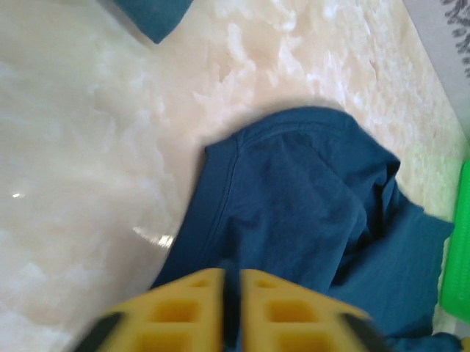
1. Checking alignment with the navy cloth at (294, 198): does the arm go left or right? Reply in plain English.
It's right for the navy cloth at (294, 198).
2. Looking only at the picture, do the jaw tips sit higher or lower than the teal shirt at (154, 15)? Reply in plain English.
The jaw tips are lower in the picture.
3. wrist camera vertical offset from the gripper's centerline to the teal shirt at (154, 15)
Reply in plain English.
82 mm up relative to the gripper axis.
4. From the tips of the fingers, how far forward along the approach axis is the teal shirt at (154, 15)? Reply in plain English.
Still 82 mm.
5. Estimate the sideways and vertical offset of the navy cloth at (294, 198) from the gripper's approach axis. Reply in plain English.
Move 45 mm to the right and 33 mm down.
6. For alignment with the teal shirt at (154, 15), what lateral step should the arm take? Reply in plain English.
Just about 36 mm to the left.
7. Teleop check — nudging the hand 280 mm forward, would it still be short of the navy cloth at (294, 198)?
no
